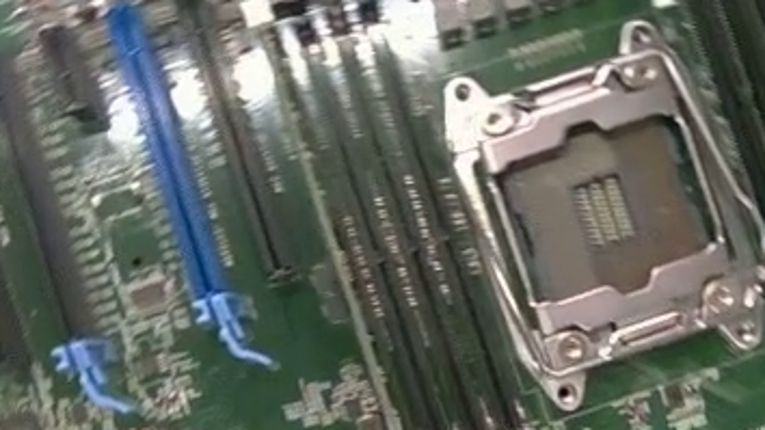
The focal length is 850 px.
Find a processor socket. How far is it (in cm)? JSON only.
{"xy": [614, 219], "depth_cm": 25.0}
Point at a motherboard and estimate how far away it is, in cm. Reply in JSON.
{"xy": [331, 225], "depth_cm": 25.0}
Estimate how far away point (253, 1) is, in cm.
23.4
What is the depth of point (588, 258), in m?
0.25
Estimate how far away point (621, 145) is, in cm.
25.1
